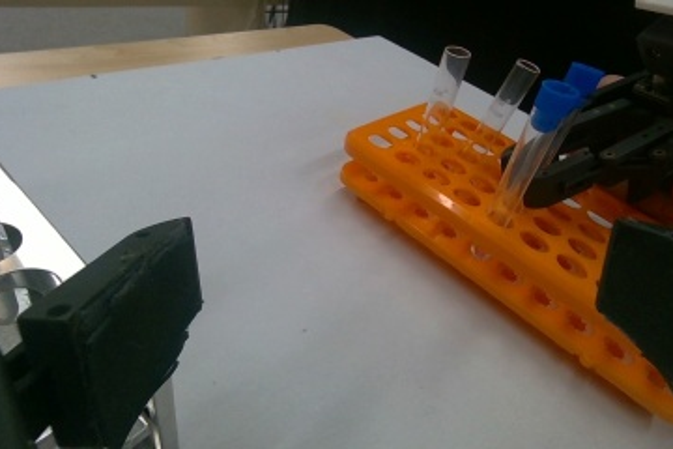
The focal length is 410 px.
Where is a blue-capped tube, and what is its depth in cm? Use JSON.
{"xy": [558, 100], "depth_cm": 17.8}
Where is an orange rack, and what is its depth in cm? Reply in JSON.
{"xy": [425, 180], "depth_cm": 24.4}
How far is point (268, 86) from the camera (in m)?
0.390
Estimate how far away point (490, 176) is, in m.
0.268
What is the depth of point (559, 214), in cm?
25.6
